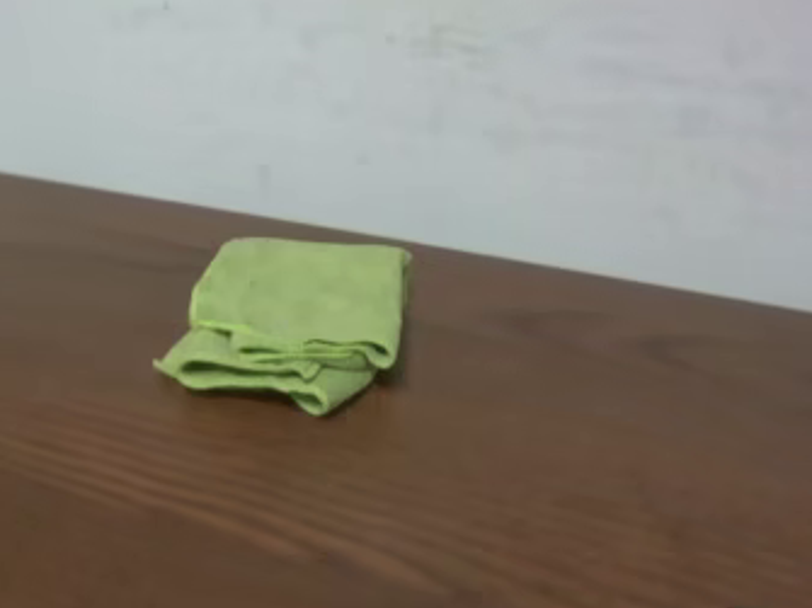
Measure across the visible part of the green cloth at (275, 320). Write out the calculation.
Actual span ≈ 11.7 cm
Edges: (190, 309), (399, 337)
Apparent span = √((399 - 190)² + (337 - 309)²) = 211 px
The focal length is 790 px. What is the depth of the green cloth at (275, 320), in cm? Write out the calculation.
Distance = focal length × actual span / apparent span = 790 × 11.7 / 211 = 43.8 cm
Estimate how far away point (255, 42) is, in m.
0.62
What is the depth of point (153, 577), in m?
0.32
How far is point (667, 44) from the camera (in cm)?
53.6
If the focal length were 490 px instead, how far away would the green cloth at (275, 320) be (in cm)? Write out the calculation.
Distance = focal length × actual span / apparent span = 490 × 11.7 / 211 = 27.2 cm
